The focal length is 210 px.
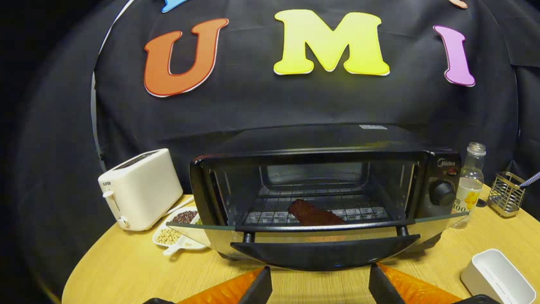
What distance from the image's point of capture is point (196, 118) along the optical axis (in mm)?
583

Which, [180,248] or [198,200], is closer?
[198,200]

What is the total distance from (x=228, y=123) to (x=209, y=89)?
0.133m

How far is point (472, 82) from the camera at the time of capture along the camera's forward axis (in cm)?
42.0

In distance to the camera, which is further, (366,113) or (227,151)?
(366,113)

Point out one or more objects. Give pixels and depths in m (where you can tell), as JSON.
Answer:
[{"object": "door handle", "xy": [324, 251]}, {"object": "oven", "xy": [324, 195], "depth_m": 0.359}]

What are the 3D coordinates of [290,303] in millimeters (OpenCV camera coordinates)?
(11, 205, 186)

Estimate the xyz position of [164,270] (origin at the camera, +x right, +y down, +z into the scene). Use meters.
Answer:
(-0.198, 0.208, 0.263)

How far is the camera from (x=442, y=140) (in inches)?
19.36

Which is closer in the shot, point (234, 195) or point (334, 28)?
point (234, 195)

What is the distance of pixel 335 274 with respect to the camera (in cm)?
22.1

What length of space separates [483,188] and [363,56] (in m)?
0.565

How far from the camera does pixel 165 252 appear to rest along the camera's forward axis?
0.969 feet

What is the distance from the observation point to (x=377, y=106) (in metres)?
0.512

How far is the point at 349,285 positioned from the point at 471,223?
0.972 ft

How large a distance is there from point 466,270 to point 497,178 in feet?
1.082

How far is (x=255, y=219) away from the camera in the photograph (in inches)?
12.24

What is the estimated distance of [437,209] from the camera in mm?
173
